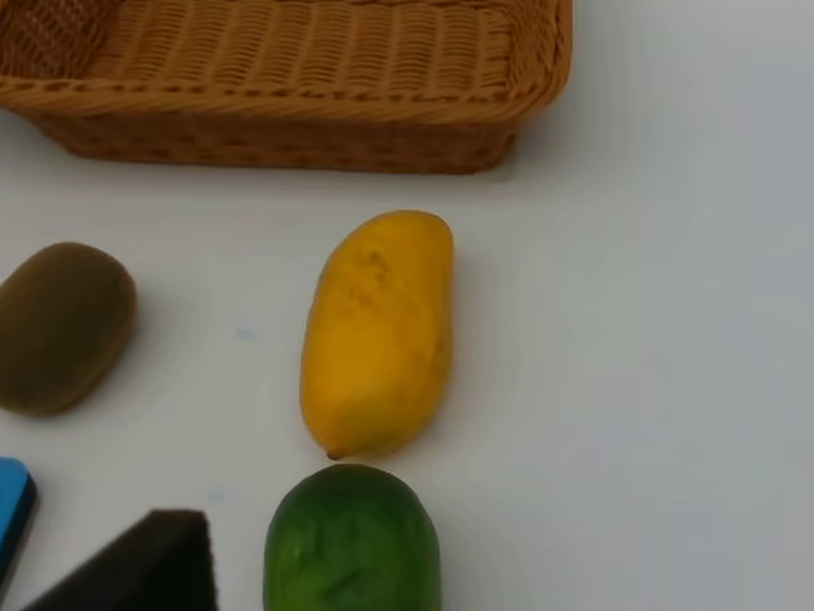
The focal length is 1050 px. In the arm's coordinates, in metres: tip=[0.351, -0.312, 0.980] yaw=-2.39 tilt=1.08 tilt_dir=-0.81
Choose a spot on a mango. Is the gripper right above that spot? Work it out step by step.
Mango: pixel (377, 328)
Spot straight below the gripper: below the picture
Gap right in the picture ≈ -0.067 m
Gap up in the picture ≈ 0.197 m
Picture right, in the arm's axes = (cos(yaw), sin(yaw)) = (cos(-2.39), sin(-2.39)) = (-0.731, -0.683)
Picture up, in the arm's axes = (-sin(yaw), cos(yaw)) = (0.683, -0.731)
Move = gap right · picture right + gap up · picture up = -0.067 · (-0.731, -0.683) + 0.197 · (0.683, -0.731) = (0.184, -0.098) m
New position = tip + move = (0.351, -0.312) + (0.184, -0.098) = (0.535, -0.410) m
Length of the move = √(0.184² + (-0.098)²) = 0.208 m
Lined up (within 0.02 m)? 0.208 ≥ 0.02, so no
